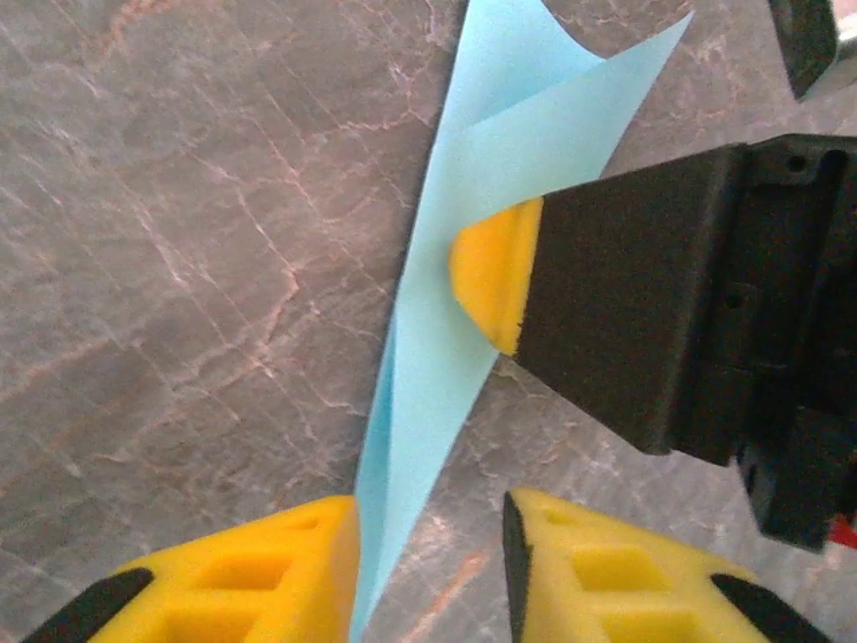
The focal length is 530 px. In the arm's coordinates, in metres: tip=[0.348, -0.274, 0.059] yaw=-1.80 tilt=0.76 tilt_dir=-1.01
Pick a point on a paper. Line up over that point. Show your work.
Paper: at (540, 110)
Going straight down, the gripper lands at: (332, 473)
Gap right in the image ≈ 0.069 m
Gap up in the image ≈ 0.106 m
Image right, in the arm's axes = (cos(yaw), sin(yaw)) = (cos(-1.80), sin(-1.80)) = (-0.227, -0.974)
Image up, in the arm's axes = (-sin(yaw), cos(yaw)) = (0.974, -0.227)
Move = gap right × image right + gap up × image up = 0.069 × (-0.227, -0.974) + 0.106 × (0.974, -0.227) = (0.088, -0.091) m
New position = tip + move = (0.348, -0.274) + (0.088, -0.091) = (0.436, -0.365) m
Length of the move = √(0.088² + (-0.091)²) = 0.127 m
Lined up before moving (within 0.02 m)? 0.127 ≥ 0.02, so no
